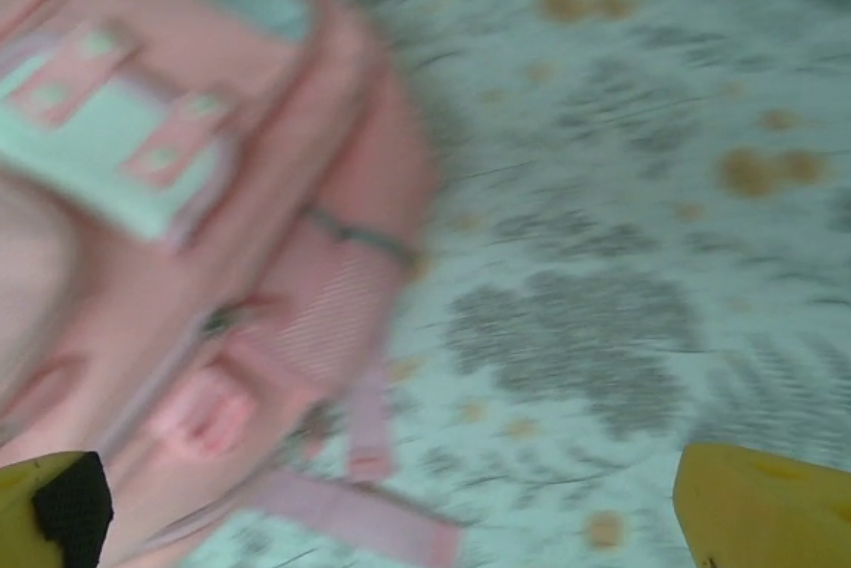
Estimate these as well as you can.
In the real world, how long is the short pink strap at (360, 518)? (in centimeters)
around 11.1 centimeters
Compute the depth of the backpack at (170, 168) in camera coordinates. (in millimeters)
Approximately 250 millimeters.
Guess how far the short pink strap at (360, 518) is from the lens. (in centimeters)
It's 30.8 centimeters away.
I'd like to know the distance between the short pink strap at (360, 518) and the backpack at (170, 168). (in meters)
~0.204 meters
